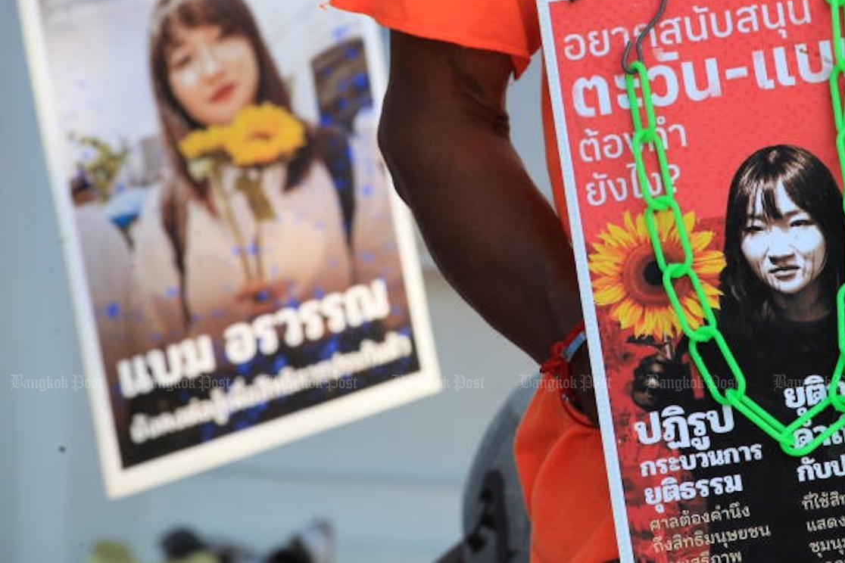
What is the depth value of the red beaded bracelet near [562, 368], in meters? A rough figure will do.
1.51
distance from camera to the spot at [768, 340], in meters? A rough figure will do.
1.39
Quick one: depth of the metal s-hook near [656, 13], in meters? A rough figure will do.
1.39
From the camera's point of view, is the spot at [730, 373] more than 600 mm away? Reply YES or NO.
YES
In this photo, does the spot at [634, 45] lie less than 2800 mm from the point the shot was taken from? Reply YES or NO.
YES
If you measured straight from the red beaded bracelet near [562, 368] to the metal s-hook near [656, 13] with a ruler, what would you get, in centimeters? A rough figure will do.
25
